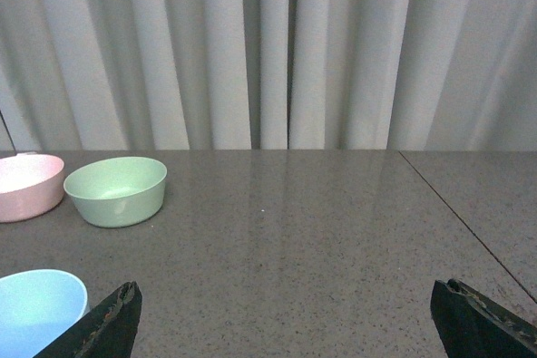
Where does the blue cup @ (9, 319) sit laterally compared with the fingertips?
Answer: The sideways correction needed to align the end effector with the blue cup @ (9, 319) is 0.162 metres to the left.
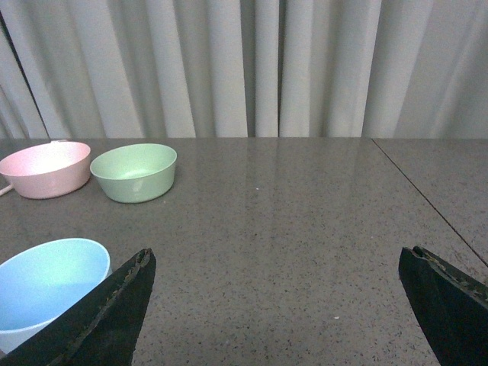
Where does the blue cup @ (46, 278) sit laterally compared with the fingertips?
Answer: The sideways correction needed to align the end effector with the blue cup @ (46, 278) is 0.161 metres to the left.
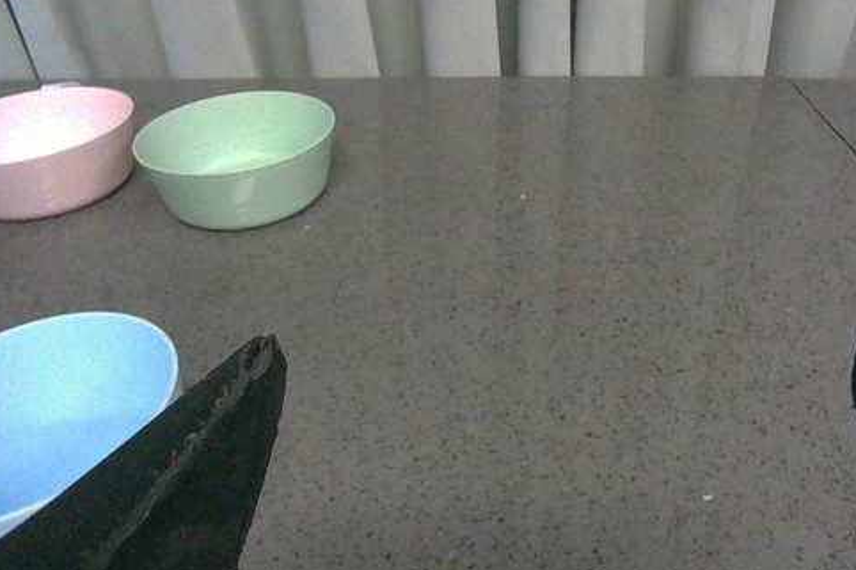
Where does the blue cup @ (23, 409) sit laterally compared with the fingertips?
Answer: The sideways correction needed to align the end effector with the blue cup @ (23, 409) is 0.163 metres to the left.
